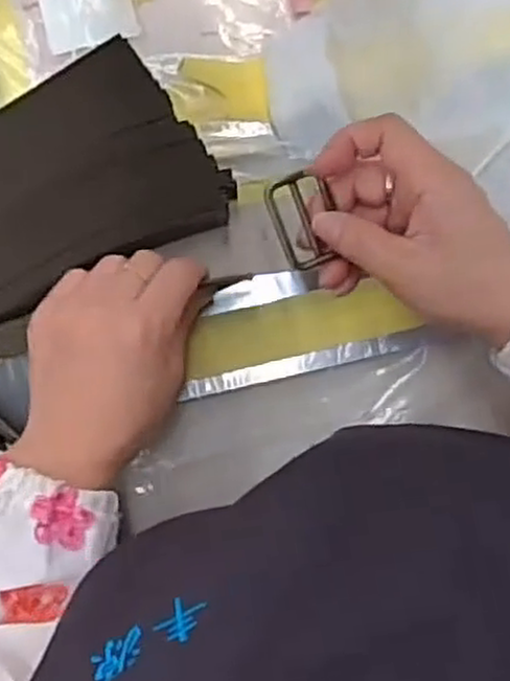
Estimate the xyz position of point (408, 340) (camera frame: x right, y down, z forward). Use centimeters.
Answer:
(8.4, 0.0, 42.0)

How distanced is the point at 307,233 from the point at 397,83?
0.385 feet

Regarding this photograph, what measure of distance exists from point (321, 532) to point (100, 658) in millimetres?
79

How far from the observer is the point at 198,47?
16.89 inches

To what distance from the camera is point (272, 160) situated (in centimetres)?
42.4

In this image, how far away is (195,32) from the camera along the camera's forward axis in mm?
430

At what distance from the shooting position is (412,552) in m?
0.237

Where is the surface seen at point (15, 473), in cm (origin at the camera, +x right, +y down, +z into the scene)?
(-10.4, 5.7, 33.8)

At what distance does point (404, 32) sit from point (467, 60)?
3.7 centimetres

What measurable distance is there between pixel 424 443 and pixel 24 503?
173 mm

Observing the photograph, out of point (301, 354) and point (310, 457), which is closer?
point (310, 457)

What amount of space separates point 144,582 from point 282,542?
49 mm

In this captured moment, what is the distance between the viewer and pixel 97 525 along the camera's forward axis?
33.8cm

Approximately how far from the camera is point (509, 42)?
1.353 feet

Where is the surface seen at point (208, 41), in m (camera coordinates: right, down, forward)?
(-0.026, -0.167, 0.430)

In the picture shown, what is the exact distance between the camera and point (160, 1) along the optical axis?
430 mm

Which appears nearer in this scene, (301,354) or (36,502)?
(36,502)

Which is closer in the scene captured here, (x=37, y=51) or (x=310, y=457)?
(x=310, y=457)

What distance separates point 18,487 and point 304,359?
0.550 feet

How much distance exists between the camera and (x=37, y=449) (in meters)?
0.344

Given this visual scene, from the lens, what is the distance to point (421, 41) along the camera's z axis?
0.413 meters
